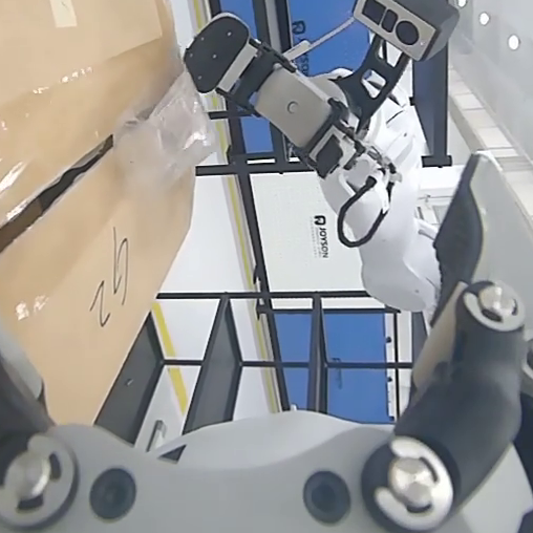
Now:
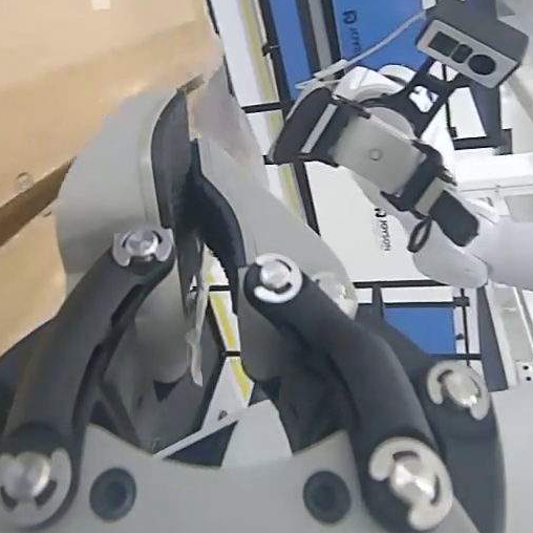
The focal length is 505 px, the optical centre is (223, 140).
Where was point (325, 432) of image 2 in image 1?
on the gripper
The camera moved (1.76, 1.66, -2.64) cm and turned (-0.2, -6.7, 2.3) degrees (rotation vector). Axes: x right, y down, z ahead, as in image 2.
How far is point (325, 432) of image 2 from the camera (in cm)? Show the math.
Same point in image 1: it moves with the camera, so can't triangulate
Depth by eye ≈ 7.4 cm
